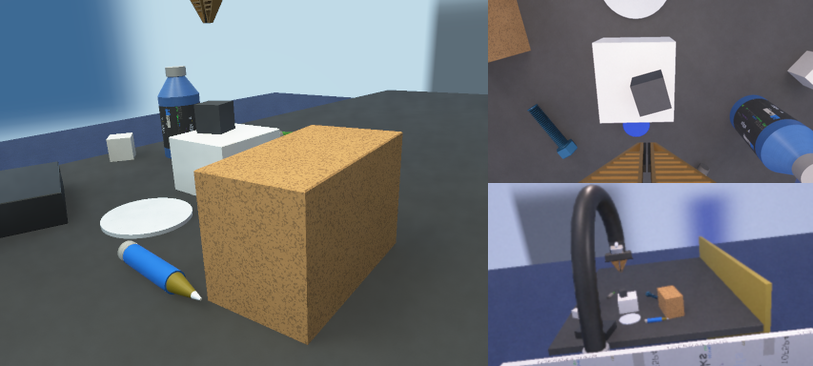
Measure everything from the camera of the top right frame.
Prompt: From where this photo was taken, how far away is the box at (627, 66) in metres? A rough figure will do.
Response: approximately 0.22 metres

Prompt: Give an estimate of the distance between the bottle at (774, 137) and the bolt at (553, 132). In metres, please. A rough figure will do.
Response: approximately 0.28 metres

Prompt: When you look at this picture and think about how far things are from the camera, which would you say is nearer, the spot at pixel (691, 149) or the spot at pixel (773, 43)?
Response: the spot at pixel (773, 43)

